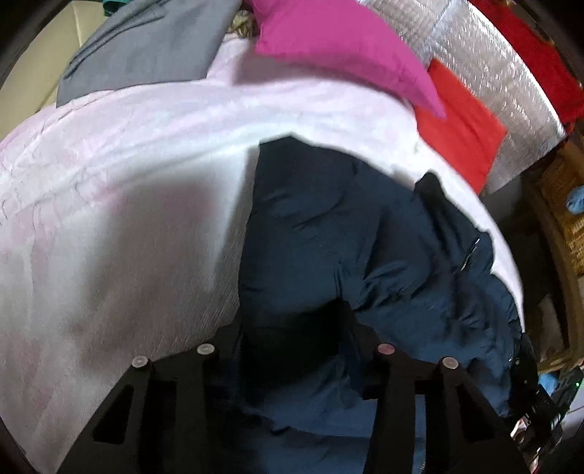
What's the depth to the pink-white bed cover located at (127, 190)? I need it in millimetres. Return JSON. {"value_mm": 124}
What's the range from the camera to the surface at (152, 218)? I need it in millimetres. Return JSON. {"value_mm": 124}
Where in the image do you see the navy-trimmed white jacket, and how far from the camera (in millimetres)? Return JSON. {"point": null, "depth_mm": null}
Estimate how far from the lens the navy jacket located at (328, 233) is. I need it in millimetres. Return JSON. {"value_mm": 122}
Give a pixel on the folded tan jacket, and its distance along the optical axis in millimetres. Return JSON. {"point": null, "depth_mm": null}
